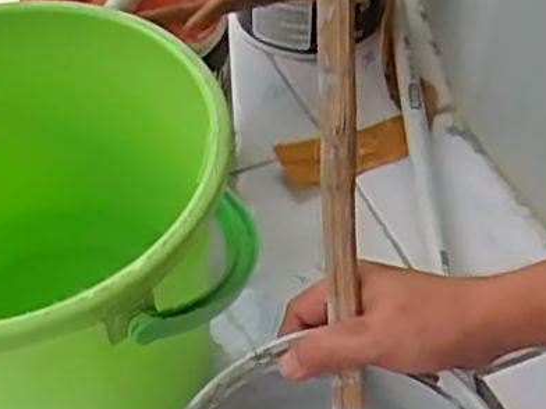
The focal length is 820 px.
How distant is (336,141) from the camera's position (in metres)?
0.432

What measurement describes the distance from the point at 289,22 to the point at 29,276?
1.317ft

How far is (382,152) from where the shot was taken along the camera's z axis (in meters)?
0.826

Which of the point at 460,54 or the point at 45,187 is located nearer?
the point at 45,187

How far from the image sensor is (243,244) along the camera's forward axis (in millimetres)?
565

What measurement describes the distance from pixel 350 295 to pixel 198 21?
1.086ft

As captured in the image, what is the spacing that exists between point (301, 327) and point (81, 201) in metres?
0.273

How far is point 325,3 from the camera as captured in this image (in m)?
0.430

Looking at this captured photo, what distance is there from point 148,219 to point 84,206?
2.12 inches

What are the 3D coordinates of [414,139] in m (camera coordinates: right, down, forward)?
(0.136, -0.062, 0.813)

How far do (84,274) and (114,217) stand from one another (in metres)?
0.068

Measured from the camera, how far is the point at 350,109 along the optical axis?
1.411 feet

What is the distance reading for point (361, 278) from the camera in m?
0.446

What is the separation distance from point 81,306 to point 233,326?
305 mm

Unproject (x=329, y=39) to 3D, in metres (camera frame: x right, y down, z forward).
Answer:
(0.028, -0.083, 0.425)

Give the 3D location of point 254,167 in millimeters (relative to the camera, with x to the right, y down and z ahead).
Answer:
(-19, -36, 821)

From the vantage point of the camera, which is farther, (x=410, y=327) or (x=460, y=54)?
(x=460, y=54)

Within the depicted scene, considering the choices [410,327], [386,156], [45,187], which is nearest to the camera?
[410,327]

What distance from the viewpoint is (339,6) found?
16.56 inches

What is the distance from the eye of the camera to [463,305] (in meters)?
0.420

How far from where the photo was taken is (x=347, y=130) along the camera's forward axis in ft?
1.421

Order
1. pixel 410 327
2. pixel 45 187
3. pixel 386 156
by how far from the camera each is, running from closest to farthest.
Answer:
pixel 410 327
pixel 45 187
pixel 386 156
